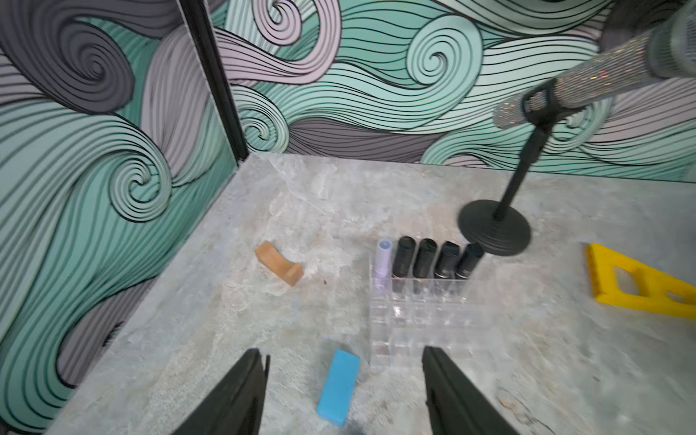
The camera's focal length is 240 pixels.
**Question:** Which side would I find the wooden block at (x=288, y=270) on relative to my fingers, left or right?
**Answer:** left

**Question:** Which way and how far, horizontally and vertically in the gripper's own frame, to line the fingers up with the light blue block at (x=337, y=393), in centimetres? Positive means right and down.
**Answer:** -0.6, 15.7

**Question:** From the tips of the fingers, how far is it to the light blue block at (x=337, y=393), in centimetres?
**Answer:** 17.6

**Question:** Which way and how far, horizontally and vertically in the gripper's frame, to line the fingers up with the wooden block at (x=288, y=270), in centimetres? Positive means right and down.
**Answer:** -7.6, 12.1

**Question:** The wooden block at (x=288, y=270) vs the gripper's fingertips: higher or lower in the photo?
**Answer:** higher

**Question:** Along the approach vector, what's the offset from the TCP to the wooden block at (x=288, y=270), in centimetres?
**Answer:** 21.0

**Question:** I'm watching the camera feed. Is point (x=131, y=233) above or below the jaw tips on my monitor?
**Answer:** above

